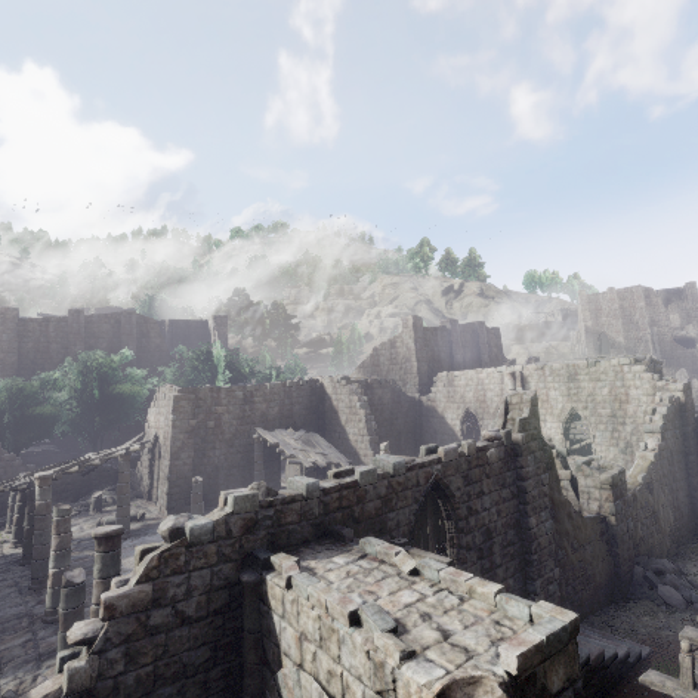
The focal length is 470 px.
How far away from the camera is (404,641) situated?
6.41 metres

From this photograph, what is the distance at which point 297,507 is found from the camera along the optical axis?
33.9 feet

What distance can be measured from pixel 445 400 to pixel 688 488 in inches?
671

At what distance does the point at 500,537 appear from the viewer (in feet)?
47.3

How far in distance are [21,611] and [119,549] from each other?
9284 mm

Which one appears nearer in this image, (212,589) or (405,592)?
(405,592)

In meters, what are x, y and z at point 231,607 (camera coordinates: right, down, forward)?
(-2.10, 4.68, 9.41)

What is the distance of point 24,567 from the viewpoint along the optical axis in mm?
21311

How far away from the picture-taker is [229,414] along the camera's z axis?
30.4 metres

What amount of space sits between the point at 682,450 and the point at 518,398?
14.3 meters

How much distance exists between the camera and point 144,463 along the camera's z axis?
3272cm

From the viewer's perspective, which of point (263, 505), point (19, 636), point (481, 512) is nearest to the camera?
point (263, 505)

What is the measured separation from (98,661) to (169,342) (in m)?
53.2

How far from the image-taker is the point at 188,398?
28503 millimetres

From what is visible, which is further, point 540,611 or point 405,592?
point 405,592

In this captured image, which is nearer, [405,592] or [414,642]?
[414,642]

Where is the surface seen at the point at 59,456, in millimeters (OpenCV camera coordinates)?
(-24440, 8907, 43448)

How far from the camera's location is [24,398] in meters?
36.1

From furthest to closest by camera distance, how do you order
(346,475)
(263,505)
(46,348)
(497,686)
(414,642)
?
(46,348) → (346,475) → (263,505) → (414,642) → (497,686)

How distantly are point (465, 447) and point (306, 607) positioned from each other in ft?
23.8

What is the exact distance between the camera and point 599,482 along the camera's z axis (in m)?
18.4

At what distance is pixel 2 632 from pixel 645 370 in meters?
30.1

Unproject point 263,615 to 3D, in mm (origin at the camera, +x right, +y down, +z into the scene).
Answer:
(-1457, 4684, 9068)
